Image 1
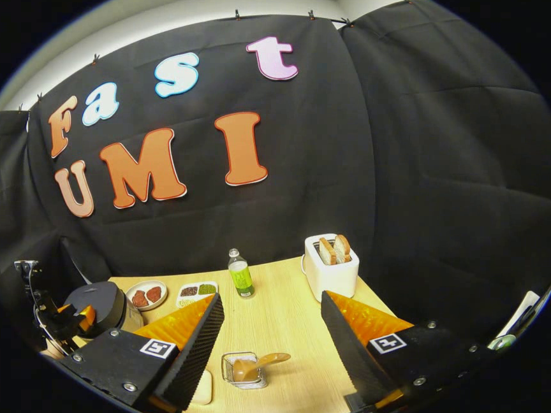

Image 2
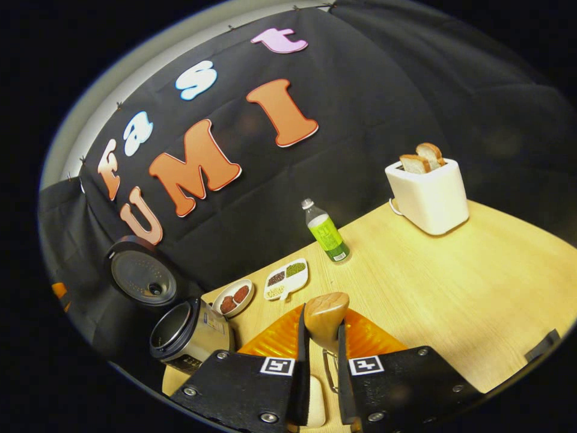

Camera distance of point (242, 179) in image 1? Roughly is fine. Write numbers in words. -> thirty-one inches
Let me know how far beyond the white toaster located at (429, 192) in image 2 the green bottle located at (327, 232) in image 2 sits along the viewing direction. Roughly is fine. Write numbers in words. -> seven inches
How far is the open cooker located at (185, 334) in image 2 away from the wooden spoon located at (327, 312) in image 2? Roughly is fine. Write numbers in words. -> fifteen inches
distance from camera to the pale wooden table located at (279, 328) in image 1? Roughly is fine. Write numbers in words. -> nineteen inches
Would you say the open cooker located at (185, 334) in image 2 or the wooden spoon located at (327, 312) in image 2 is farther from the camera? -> the open cooker
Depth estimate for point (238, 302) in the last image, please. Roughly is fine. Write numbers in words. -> twenty-three inches
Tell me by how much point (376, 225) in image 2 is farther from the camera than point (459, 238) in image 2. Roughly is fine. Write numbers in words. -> eleven inches
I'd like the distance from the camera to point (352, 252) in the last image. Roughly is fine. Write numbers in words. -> twenty inches
